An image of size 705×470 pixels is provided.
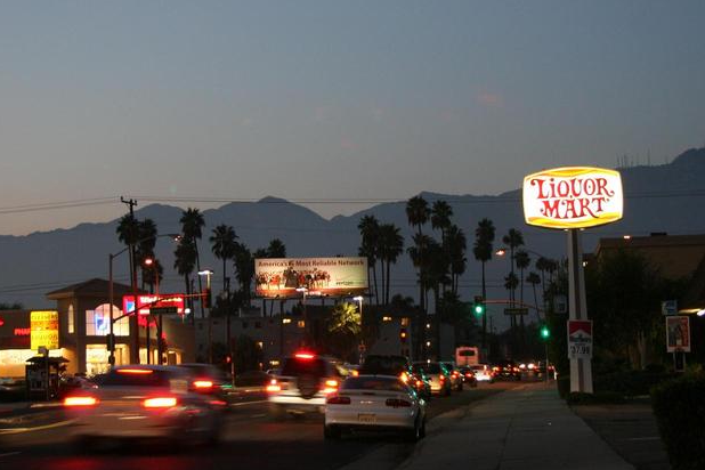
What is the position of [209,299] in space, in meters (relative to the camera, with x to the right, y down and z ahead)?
(-7.56, 3.41, 61.65)

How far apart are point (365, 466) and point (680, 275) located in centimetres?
5922

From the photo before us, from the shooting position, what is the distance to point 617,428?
81.9 ft

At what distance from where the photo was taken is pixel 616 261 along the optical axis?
57755 millimetres

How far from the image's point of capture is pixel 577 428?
25111 millimetres

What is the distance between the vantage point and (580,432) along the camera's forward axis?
23.6 metres

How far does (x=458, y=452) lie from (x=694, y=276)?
34871 mm

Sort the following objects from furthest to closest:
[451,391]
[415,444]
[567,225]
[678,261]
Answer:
[678,261]
[451,391]
[567,225]
[415,444]

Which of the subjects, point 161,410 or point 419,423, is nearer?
point 161,410

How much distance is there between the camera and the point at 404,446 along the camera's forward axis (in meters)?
23.3

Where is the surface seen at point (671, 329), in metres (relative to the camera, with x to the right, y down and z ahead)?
(9.76, 2.88, 35.85)

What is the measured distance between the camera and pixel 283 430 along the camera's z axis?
27.6 m

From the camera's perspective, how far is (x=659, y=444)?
19645 millimetres

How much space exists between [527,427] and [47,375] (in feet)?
122

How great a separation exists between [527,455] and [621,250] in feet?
141

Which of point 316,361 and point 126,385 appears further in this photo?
point 316,361

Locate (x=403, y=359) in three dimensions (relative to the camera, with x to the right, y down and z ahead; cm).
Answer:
(189, 466, 4361)

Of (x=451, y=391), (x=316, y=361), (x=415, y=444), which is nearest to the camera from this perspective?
(x=415, y=444)

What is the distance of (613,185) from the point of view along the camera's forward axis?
134ft

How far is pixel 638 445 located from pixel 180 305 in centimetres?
6005

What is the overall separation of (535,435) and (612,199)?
18661 millimetres

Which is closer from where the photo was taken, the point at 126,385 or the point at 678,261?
the point at 126,385

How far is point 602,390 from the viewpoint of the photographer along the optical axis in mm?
43718
